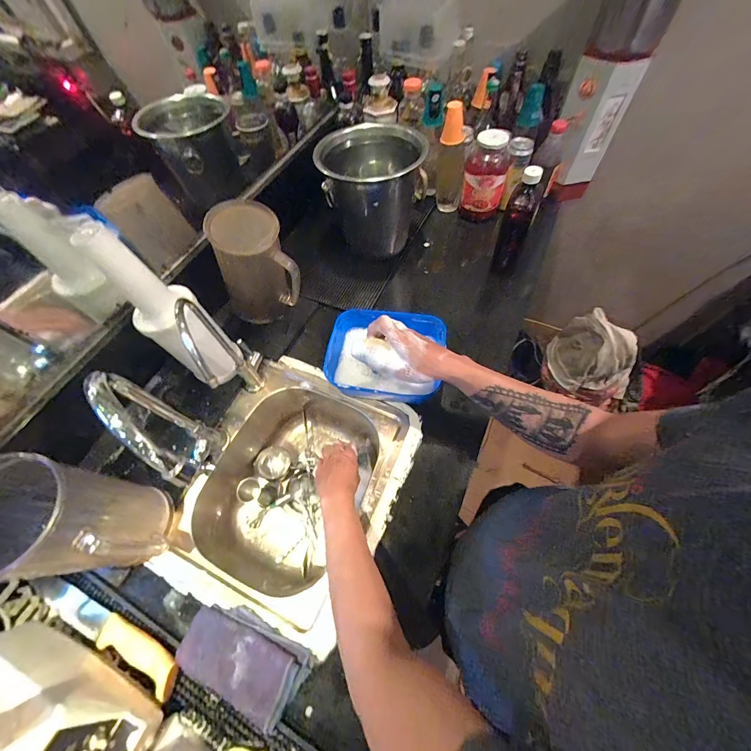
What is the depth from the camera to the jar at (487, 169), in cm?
74.6
